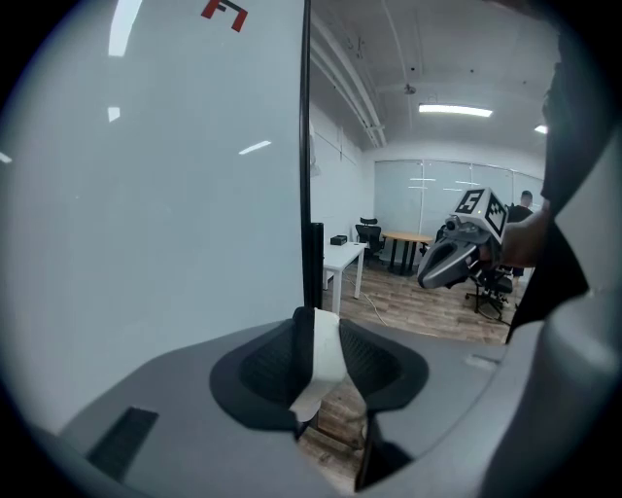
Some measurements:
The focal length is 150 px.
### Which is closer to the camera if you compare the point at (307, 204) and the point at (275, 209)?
point at (275, 209)

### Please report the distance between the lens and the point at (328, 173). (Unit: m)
1.96

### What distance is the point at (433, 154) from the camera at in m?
2.32

